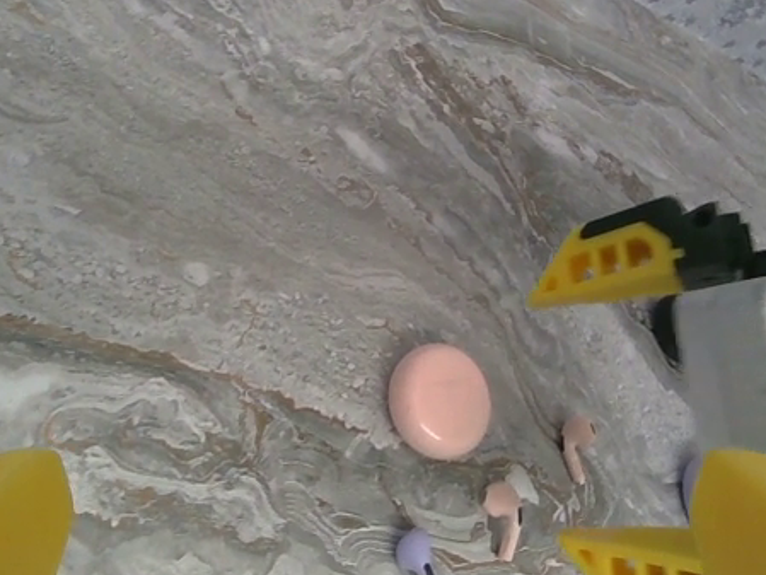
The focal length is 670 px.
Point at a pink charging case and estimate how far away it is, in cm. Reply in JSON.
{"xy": [439, 396], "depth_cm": 28.6}
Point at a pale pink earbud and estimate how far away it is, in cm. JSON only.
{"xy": [579, 432], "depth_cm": 34.1}
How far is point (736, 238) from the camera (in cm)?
22.9
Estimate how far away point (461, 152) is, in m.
0.382
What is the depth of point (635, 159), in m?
0.483
